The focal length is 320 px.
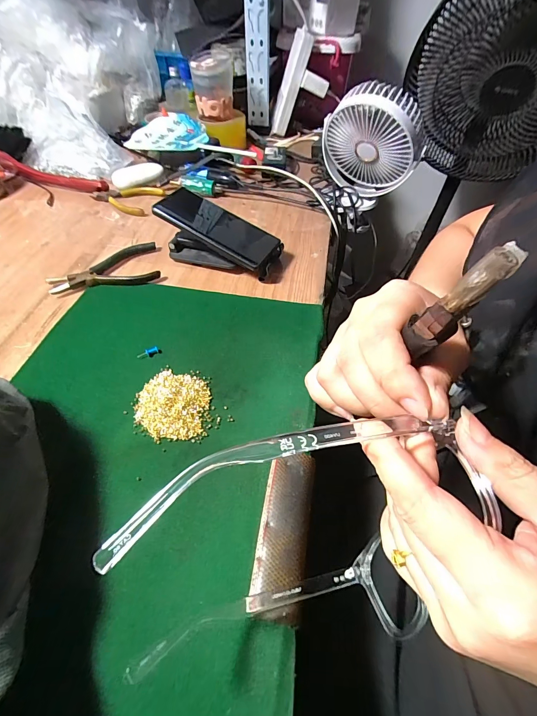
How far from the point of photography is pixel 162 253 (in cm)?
47.3

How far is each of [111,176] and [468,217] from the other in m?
0.580

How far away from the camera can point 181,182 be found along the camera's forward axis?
569mm

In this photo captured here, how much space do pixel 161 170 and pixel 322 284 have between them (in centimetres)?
39.4

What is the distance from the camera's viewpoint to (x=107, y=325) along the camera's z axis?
39.0 cm

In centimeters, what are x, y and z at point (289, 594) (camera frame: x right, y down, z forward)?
(1.4, 15.1, 20.6)

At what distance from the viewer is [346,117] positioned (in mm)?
465

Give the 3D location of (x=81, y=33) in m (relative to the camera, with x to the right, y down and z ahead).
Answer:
(-0.389, -0.675, 0.671)

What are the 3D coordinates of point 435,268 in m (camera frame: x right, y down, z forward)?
(0.142, -0.076, 0.273)

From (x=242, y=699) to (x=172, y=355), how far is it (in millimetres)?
281

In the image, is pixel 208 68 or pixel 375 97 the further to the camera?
pixel 208 68

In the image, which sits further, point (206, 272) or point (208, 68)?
point (208, 68)

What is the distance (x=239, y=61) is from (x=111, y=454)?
0.830 m

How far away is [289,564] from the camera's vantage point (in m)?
0.234

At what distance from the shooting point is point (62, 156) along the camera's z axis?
23.87 inches

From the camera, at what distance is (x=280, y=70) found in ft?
2.561

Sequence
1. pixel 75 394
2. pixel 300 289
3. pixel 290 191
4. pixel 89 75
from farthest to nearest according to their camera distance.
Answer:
pixel 89 75 → pixel 290 191 → pixel 300 289 → pixel 75 394

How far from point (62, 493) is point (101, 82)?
32.43 inches

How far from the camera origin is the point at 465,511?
11.2cm

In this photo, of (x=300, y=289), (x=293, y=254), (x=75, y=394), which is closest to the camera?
(x=75, y=394)

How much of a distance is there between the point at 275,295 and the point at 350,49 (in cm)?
69.2

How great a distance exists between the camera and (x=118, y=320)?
395mm

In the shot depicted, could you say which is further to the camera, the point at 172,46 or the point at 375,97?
the point at 172,46
